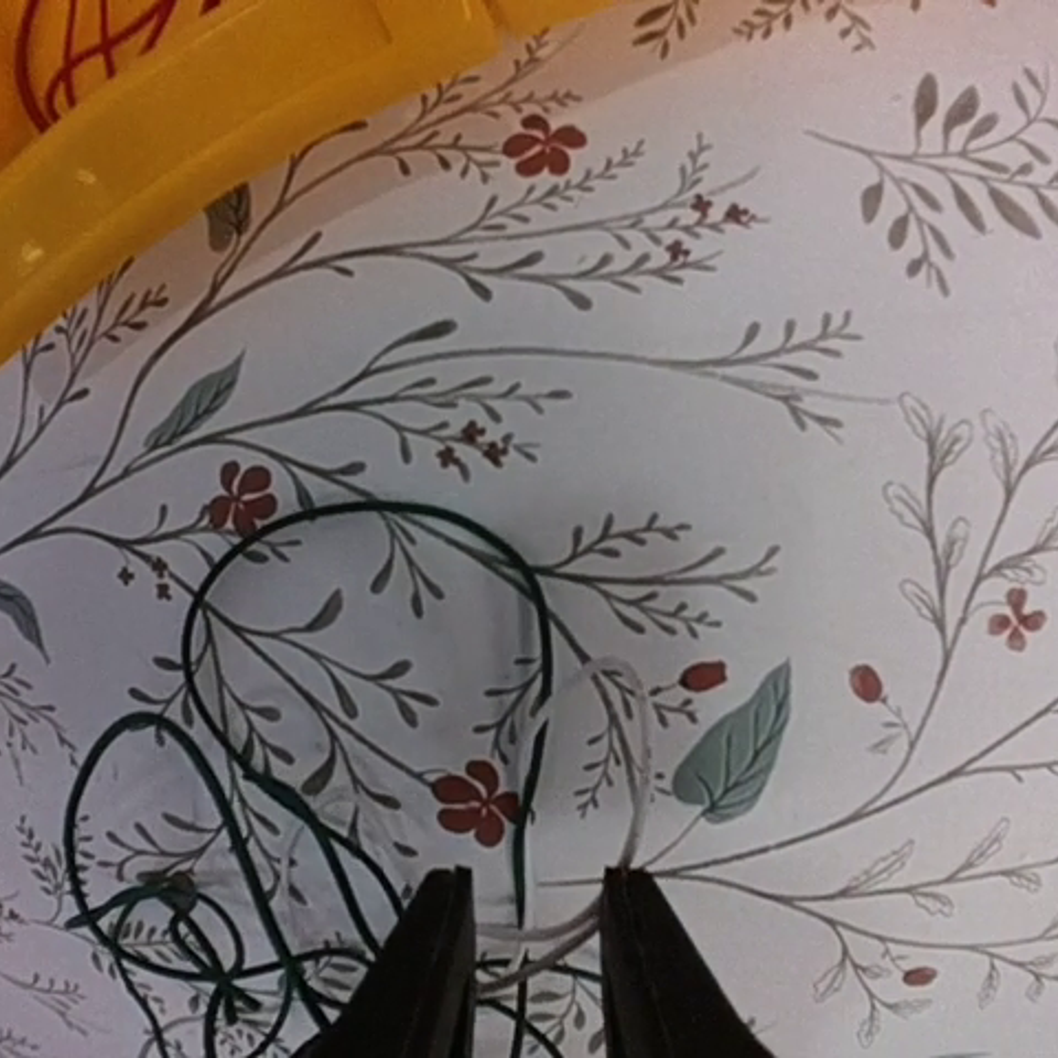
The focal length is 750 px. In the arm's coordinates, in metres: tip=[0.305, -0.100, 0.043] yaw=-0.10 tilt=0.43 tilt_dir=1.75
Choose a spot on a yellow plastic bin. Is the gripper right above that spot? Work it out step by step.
Yellow plastic bin: at (9, 137)
Where the gripper would land: (566, 786)
Error right in the picture: about -0.129 m
Error up in the picture: about 0.142 m
Picture right, in the arm's axes = (cos(yaw), sin(yaw)) = (cos(-0.10), sin(-0.10)) = (0.995, -0.100)
Picture up, in the arm's axes = (-sin(yaw), cos(yaw)) = (0.100, 0.995)
Move = error right * picture right + error up * picture up = -0.129 * (0.995, -0.100) + 0.142 * (0.100, 0.995) = (-0.114, 0.154) m
Target = tip + move = (0.305, -0.100) + (-0.114, 0.154) = (0.191, 0.054) m
Distance to move = sqrt((-0.114)^2 + 0.154^2) = 0.192 m
Lined up (within 0.02 m)? 0.192 >= 0.02, so no
